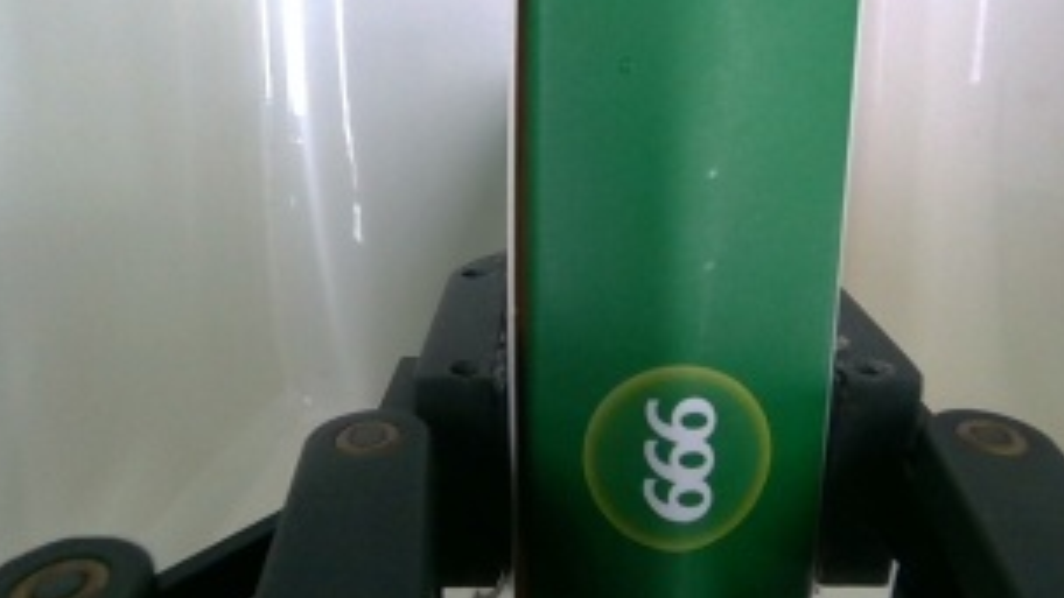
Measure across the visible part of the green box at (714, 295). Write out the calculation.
Physical size ≈ 2.8 cm
Endpoints: (515, 291), (833, 298)
Apparent size = √((833 - 515)² + (298 - 291)²) = 318 px
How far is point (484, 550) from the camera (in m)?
0.080
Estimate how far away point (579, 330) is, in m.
0.066
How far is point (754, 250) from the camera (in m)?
0.065
